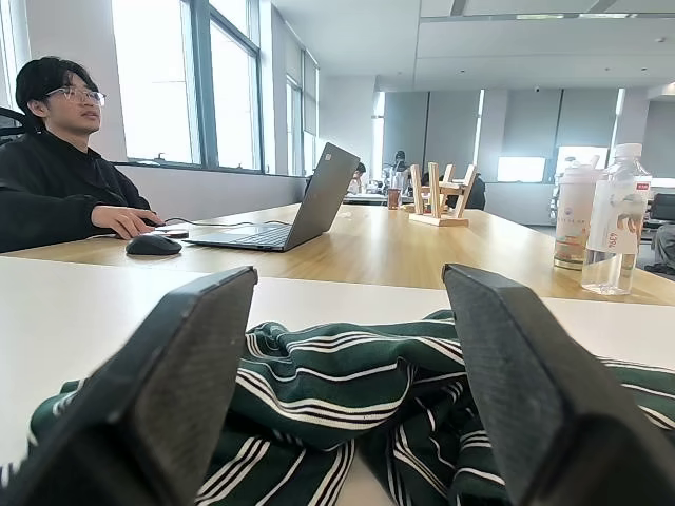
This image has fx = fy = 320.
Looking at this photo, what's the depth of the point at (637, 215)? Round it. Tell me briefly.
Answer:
About 0.43 m from the camera.
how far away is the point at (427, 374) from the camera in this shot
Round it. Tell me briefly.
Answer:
Around 0.15 m.
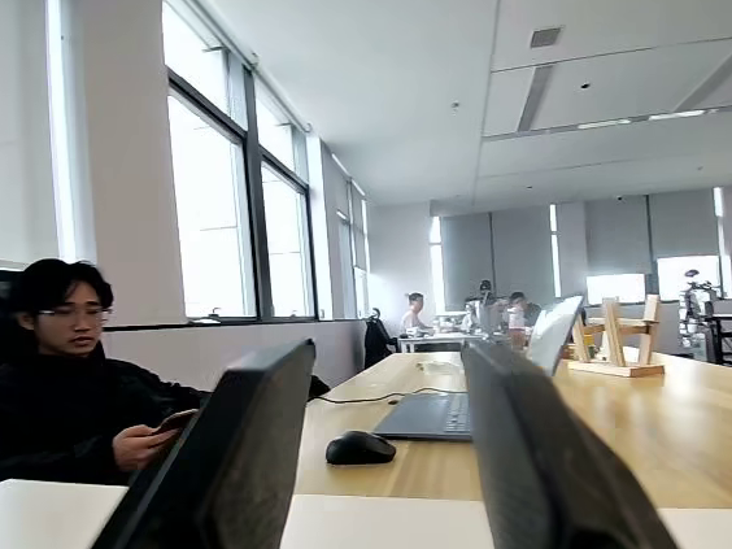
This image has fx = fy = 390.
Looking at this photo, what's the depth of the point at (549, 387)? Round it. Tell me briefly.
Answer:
About 0.07 m from the camera.
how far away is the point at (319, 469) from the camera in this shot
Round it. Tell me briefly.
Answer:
Around 0.49 m.
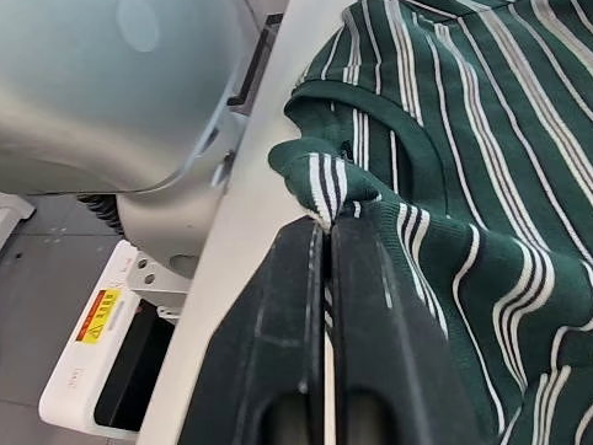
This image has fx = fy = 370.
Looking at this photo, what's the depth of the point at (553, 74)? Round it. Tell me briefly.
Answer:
About 0.23 m from the camera.
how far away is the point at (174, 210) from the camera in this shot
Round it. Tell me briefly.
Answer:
Around 0.26 m.
